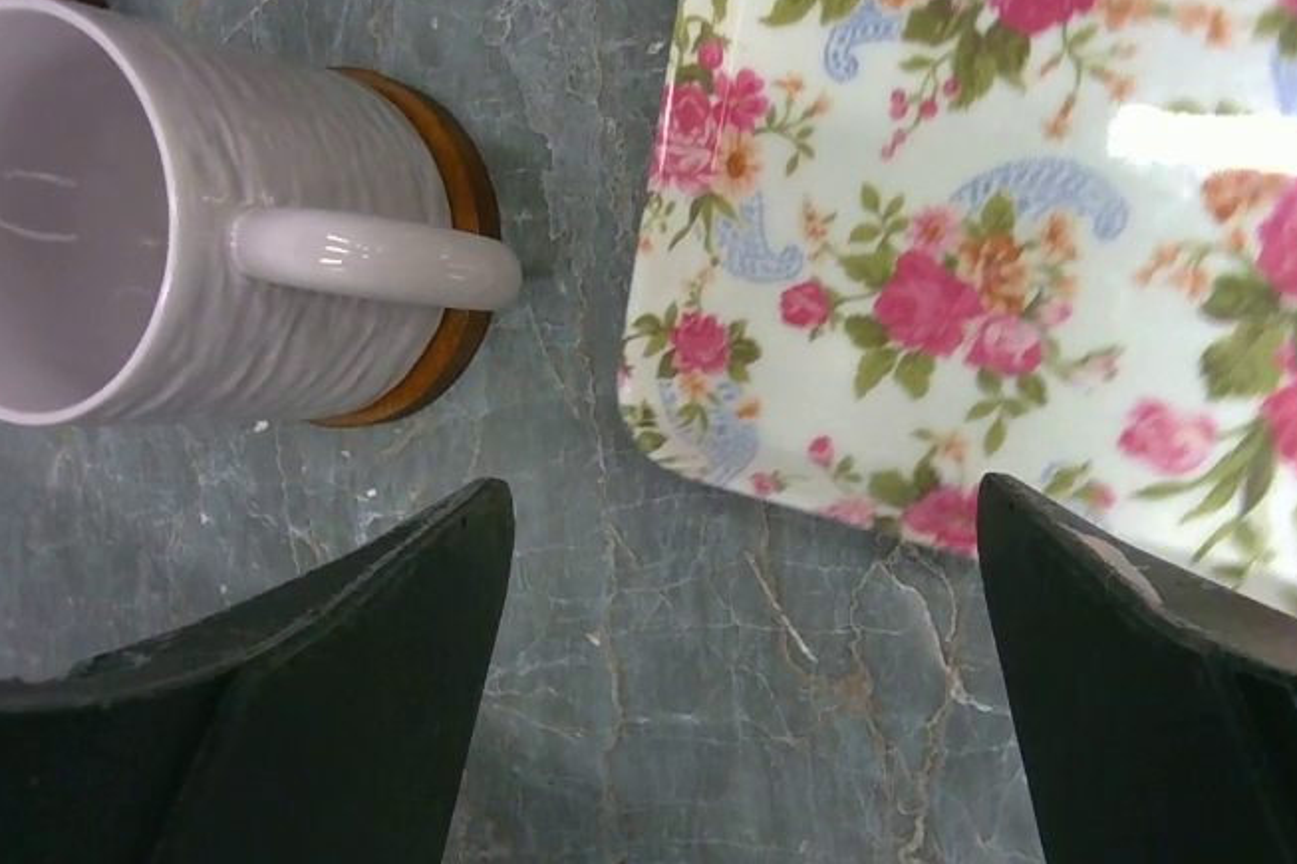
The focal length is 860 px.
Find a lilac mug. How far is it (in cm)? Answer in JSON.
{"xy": [98, 209], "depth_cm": 22.4}
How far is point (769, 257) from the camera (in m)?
0.224
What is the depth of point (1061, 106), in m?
0.197
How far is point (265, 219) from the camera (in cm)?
17.7
